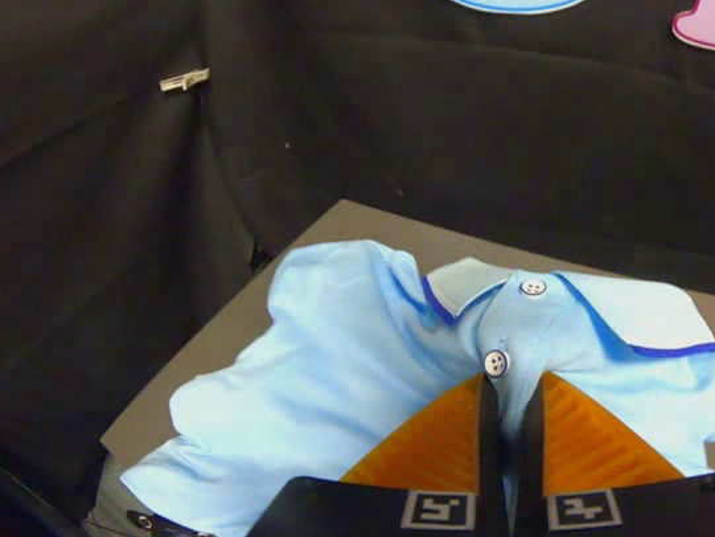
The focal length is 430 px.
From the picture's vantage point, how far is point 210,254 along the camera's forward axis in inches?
41.66

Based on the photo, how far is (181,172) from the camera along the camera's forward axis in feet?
2.91

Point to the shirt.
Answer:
(350, 361)

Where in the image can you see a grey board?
(323, 236)

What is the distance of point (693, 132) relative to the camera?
1.574ft

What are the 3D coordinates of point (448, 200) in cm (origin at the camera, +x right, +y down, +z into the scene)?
(18.1, -15.6, 84.4)

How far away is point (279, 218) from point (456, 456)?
1.02 meters

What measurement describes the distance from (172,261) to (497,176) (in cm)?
76.3

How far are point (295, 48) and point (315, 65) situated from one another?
0.191ft

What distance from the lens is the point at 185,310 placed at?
106.2 cm

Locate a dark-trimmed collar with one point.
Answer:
[586, 308]

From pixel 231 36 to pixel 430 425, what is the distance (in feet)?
2.81

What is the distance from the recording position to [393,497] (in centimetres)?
7.8

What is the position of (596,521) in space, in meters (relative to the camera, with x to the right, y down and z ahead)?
(0.036, 0.056, 0.058)

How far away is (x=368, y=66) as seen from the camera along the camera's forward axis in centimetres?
69.4

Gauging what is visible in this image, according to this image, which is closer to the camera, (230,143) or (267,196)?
(230,143)

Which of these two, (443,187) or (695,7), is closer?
(695,7)

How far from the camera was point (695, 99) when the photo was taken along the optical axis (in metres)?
0.44

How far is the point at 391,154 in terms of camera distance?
826 mm

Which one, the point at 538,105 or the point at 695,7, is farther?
the point at 538,105
